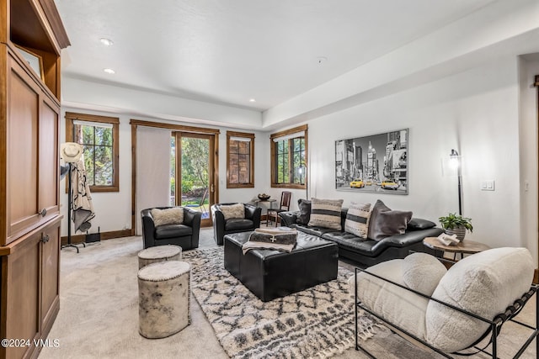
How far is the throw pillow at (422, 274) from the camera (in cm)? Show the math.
Endpoints: (403, 260), (439, 282)
True span: about 24.9 cm
Apparent span = sqrt((439 - 403)^2 + (282 - 260)^2) = 42 px
Focal length: about 250 px
Distance = focal length * true span / apparent span = 250 * 24.9 / 42 = 148.2 cm
